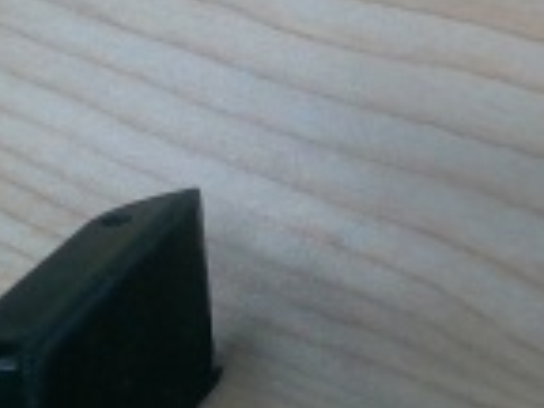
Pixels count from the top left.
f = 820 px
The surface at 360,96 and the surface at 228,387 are 4.5cm apart.
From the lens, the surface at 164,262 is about 8.3cm away.
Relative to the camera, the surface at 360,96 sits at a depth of 12.0cm.
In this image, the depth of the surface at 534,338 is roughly 9.8cm.
